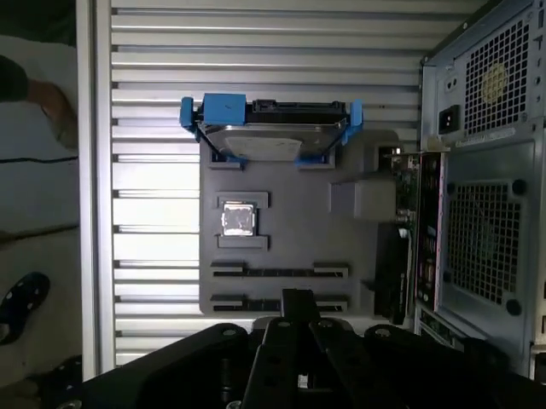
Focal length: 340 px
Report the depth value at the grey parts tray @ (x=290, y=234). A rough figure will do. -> Looks like 37 centimetres.
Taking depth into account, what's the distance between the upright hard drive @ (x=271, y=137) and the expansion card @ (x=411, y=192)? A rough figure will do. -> Just about 14 centimetres.
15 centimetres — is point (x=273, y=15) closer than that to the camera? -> No
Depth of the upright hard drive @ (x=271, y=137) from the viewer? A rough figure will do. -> That's 25 centimetres.
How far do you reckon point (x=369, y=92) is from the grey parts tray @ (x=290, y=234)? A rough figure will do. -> Roughly 18 centimetres.
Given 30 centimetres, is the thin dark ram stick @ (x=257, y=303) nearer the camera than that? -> No
